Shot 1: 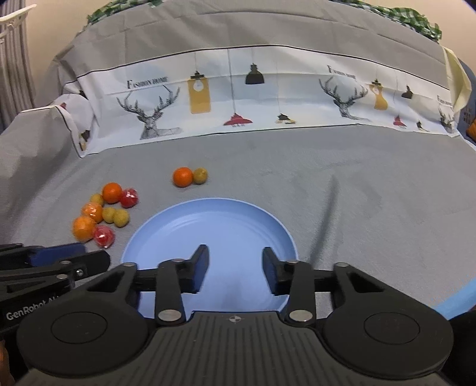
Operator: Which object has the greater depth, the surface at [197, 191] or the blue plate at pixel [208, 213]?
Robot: surface at [197, 191]
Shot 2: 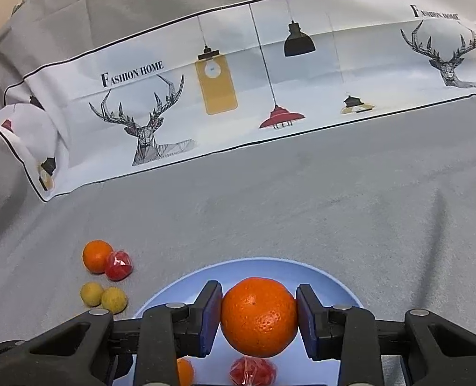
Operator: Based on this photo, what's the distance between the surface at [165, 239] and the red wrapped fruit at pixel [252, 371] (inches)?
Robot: 9.1
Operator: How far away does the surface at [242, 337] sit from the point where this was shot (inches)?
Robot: 4.8
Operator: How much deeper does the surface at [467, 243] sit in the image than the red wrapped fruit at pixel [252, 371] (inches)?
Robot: 2.6
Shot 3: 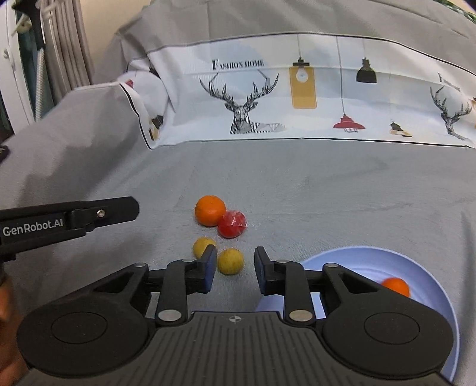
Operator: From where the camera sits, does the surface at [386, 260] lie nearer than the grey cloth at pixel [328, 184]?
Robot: Yes
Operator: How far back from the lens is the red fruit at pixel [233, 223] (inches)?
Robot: 9.8
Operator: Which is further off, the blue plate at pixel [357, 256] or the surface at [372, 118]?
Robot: surface at [372, 118]
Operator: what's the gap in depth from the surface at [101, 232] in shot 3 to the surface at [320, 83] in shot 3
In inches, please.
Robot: 7.0
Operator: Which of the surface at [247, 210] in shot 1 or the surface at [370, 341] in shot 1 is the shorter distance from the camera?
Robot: surface at [370, 341] in shot 1
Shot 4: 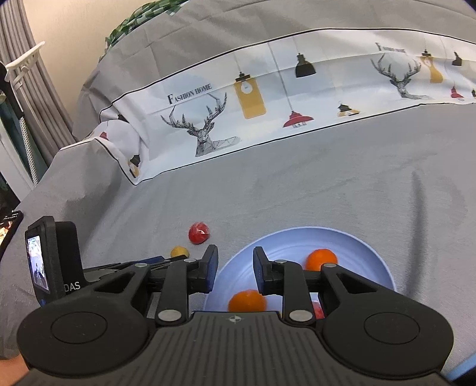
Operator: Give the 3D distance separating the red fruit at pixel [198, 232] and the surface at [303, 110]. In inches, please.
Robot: 16.9
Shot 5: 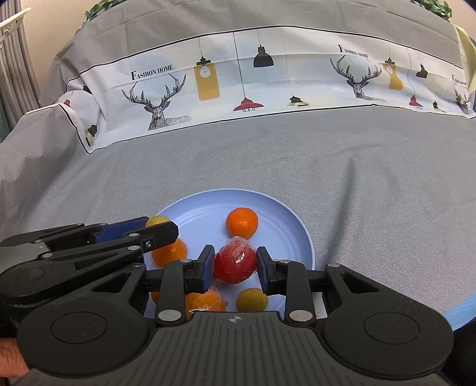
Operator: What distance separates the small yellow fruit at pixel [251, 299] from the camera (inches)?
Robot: 7.1
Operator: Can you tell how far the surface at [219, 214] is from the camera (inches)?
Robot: 11.4
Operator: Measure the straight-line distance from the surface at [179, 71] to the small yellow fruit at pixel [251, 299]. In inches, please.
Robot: 24.2
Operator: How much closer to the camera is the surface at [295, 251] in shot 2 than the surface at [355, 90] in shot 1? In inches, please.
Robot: 10.4
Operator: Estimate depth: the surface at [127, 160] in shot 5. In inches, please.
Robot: 17.5
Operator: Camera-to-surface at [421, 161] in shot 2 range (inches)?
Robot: 16.1
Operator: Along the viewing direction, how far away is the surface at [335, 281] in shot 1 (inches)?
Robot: 3.1
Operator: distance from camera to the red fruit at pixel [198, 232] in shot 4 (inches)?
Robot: 12.8
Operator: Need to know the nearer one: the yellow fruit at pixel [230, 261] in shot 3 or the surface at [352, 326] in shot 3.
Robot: surface at [352, 326] in shot 3
